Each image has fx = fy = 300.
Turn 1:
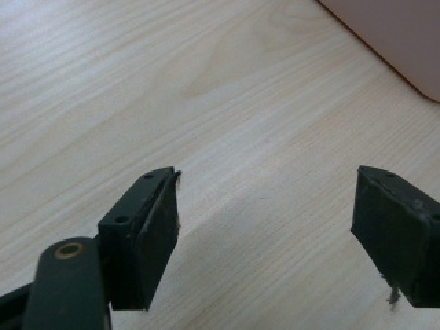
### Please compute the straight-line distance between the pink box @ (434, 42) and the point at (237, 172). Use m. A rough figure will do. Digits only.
0.12

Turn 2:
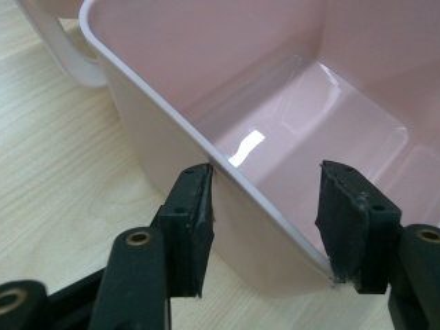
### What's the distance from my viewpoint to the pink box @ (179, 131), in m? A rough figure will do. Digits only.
0.10

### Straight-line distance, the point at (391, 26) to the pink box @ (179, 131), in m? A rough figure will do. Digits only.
0.22

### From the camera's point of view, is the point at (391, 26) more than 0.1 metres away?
yes

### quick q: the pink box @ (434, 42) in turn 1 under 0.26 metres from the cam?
yes

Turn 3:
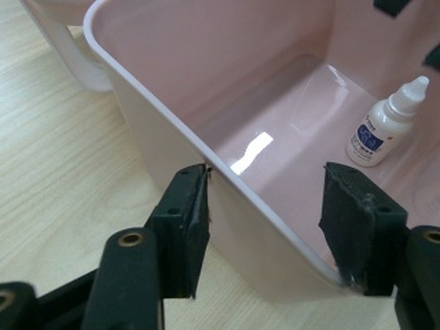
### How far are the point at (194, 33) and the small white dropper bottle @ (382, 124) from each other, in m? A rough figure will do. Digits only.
0.14

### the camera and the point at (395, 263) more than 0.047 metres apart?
yes

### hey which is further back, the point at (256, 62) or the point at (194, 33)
point at (256, 62)

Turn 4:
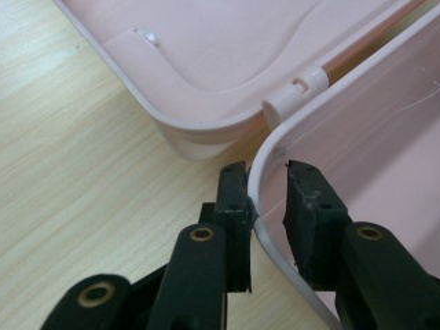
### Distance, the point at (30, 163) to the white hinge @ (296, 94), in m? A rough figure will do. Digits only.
0.23

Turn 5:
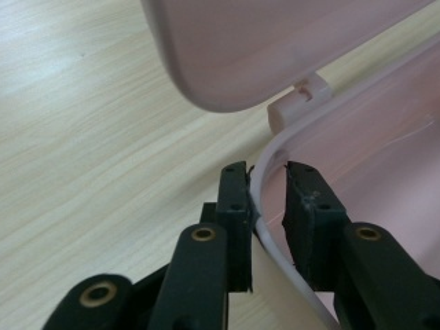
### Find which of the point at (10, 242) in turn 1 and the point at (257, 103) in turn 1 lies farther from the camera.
point at (257, 103) in turn 1

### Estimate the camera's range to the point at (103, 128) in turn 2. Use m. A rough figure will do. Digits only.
0.25

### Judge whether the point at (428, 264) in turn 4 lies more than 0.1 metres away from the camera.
yes

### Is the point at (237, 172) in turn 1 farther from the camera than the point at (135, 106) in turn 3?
yes

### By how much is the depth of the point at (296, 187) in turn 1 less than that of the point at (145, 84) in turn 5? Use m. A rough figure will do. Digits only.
0.11

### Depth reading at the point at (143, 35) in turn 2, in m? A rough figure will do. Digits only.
0.17

